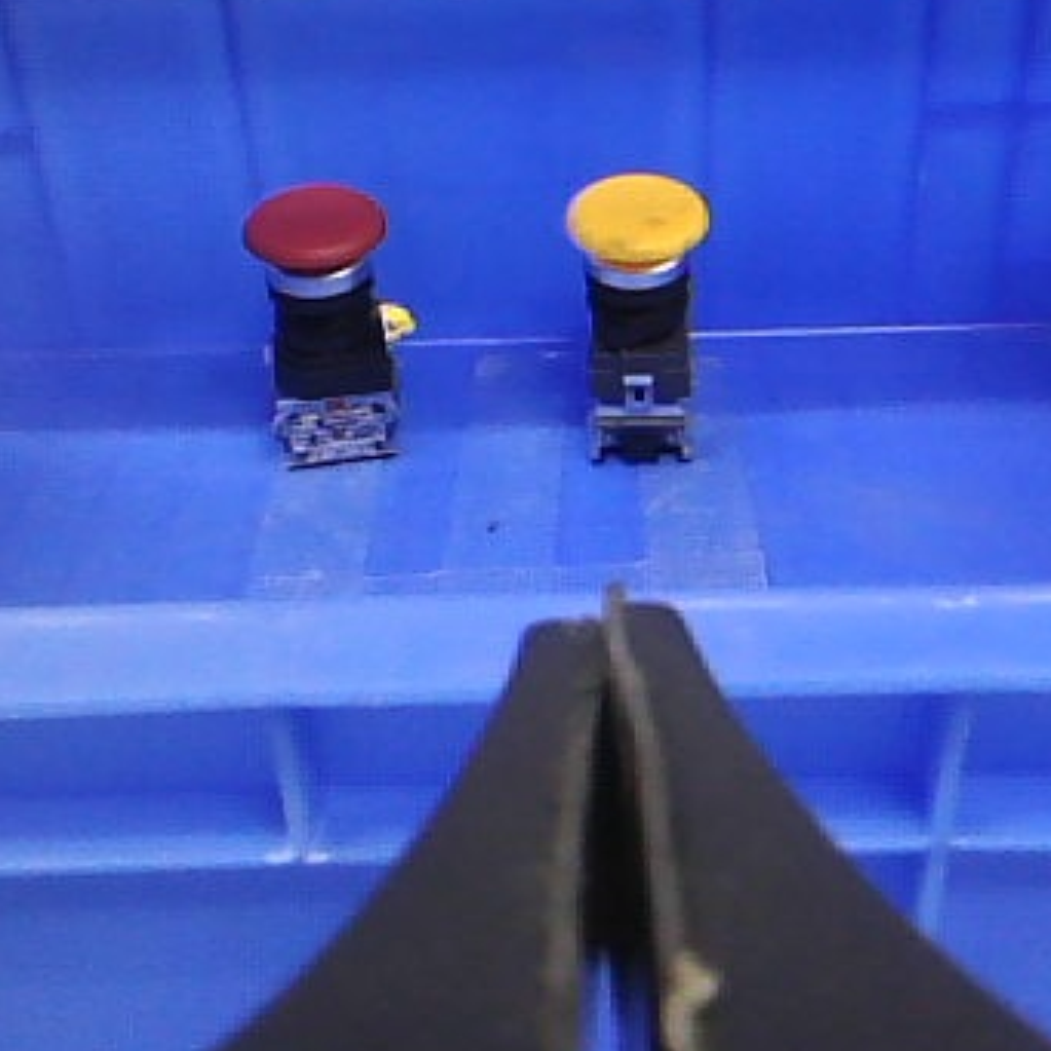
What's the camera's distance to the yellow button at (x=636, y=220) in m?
0.394 metres

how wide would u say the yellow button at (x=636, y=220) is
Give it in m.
0.037 metres

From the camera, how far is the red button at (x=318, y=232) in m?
0.397 metres

